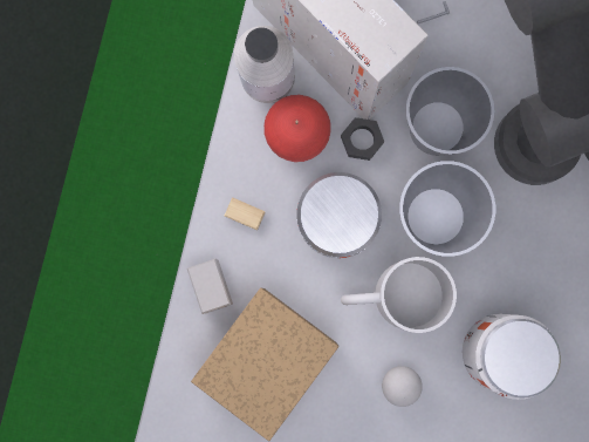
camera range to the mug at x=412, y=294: 42.9 inches
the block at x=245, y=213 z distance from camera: 42.9 inches
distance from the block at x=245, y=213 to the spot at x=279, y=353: 6.4 inches
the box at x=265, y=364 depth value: 39.4 inches
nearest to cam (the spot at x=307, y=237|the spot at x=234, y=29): The spot at x=307, y=237
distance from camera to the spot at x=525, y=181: 42.5 inches
